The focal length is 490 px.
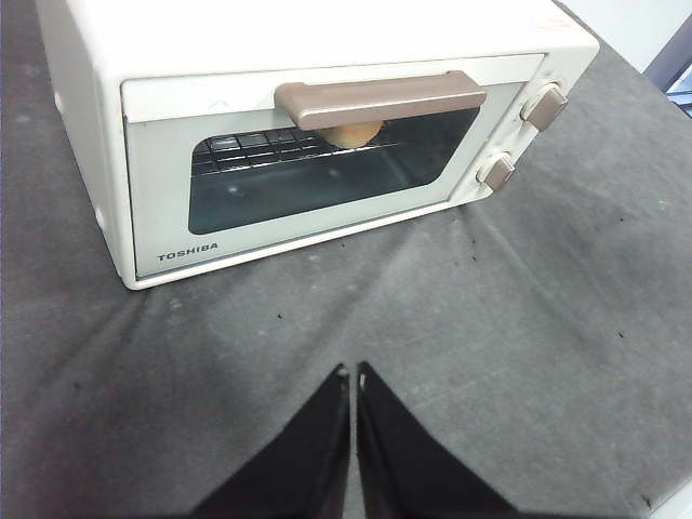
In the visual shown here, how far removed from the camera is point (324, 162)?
0.414 metres

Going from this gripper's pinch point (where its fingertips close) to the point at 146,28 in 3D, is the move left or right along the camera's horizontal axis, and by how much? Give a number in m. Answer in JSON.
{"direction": "left", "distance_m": 0.094}

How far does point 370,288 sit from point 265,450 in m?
0.359

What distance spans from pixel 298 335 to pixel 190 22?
0.769ft

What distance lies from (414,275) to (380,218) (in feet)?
0.205

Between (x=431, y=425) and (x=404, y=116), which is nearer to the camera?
(x=404, y=116)

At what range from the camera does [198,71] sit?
229mm

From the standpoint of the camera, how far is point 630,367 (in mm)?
476

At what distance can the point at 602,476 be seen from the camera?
1.297 ft

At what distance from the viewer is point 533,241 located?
544 mm

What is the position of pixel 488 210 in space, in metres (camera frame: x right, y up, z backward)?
(0.151, 0.056, -0.553)

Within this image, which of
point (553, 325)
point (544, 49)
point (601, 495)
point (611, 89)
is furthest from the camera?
point (611, 89)

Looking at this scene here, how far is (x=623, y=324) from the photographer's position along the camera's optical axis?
50.9cm

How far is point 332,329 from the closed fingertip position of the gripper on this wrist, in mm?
272

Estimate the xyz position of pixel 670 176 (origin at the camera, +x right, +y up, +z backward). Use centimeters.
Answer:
(46.4, 12.2, -72.3)

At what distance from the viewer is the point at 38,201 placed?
392 millimetres

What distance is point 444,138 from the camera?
0.415 meters

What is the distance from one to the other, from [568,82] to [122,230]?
1.173 ft

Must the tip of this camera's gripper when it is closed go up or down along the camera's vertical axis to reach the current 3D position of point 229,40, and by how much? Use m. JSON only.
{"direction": "up", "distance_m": 0.133}

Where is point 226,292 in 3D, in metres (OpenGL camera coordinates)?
(-0.102, -0.026, -0.394)

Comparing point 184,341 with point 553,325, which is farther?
point 553,325

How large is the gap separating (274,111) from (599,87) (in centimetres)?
75.2

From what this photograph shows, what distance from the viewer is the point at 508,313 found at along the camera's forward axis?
0.470 m

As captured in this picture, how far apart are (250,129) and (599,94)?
737mm

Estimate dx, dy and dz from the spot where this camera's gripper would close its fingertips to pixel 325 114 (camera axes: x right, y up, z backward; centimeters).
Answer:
(-1.4, 10.3, -12.3)

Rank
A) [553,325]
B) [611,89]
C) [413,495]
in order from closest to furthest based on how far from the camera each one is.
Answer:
[413,495] < [553,325] < [611,89]

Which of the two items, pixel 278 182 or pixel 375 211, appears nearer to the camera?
pixel 278 182
